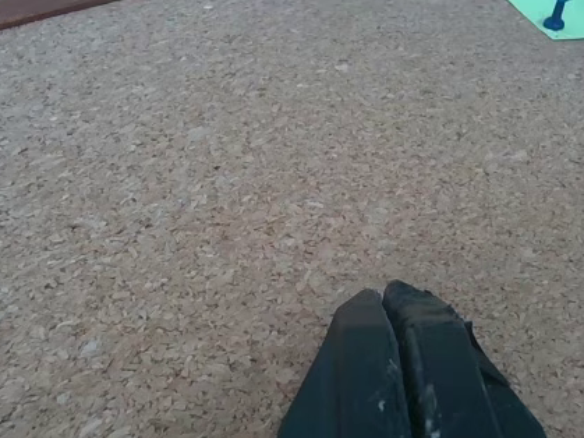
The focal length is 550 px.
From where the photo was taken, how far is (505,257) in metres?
0.121

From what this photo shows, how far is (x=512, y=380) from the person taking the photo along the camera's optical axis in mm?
100

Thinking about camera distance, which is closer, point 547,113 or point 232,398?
point 232,398

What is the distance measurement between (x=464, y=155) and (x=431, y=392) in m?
0.098

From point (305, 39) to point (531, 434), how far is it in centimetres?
14.8

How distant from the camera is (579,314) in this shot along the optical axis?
4.38 inches

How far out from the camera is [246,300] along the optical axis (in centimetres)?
11.1

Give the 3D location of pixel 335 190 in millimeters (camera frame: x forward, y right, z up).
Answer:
(135, 11, 7)

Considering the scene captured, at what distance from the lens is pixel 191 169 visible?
0.137 meters

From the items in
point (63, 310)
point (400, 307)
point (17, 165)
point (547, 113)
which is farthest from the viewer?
point (547, 113)

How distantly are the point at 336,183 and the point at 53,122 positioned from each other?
0.073 m

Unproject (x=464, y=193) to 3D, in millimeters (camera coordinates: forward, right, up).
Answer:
(136, 43, 6)

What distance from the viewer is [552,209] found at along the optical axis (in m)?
0.133

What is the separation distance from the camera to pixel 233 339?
0.105 meters

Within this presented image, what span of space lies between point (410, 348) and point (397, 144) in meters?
0.088

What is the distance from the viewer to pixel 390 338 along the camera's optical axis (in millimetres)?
74

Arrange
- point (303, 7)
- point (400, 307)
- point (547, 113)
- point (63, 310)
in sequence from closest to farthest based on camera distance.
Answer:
1. point (400, 307)
2. point (63, 310)
3. point (547, 113)
4. point (303, 7)

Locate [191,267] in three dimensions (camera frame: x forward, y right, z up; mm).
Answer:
(117, -21, -10)

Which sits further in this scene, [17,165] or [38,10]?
[38,10]

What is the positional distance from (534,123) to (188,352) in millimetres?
120

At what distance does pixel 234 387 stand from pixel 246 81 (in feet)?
0.311

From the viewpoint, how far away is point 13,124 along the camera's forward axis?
144mm

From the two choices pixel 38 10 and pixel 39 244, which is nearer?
pixel 39 244
